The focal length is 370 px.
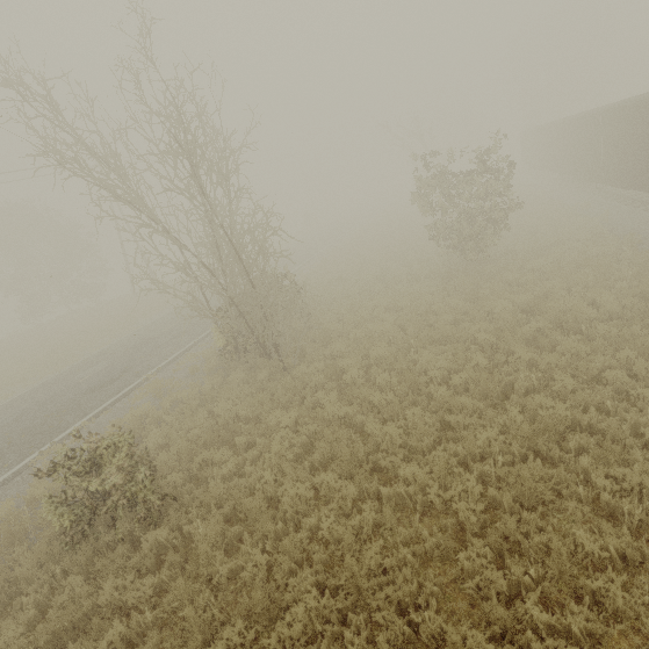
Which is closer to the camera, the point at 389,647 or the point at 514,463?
the point at 389,647

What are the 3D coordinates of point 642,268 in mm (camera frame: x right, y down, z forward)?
(10723, -1884, 12013)

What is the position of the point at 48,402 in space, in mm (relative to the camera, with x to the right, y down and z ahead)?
(-10994, 3073, 15436)

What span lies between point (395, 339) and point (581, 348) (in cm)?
526

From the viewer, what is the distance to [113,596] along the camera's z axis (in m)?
6.39

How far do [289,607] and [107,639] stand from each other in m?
2.52

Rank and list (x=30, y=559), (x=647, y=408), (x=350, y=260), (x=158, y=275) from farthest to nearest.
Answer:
(x=158, y=275)
(x=350, y=260)
(x=30, y=559)
(x=647, y=408)

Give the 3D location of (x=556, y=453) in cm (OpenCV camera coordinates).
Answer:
(413, 228, 653)

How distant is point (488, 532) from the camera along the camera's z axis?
5644 millimetres

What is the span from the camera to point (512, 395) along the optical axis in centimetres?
805

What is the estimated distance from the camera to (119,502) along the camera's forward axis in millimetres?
7321

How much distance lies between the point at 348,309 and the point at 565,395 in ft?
29.7

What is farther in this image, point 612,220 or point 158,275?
point 158,275

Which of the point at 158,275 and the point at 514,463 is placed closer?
the point at 514,463

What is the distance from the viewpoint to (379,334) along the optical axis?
1303 centimetres

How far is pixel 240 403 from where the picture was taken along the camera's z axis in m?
11.5

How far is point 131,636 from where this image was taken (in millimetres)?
5697

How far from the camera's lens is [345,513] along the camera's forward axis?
6764 millimetres

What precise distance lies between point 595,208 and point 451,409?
19303mm

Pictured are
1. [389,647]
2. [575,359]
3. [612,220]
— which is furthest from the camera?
[612,220]

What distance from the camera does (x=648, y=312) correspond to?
9.19m

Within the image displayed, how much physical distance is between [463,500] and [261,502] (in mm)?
3777
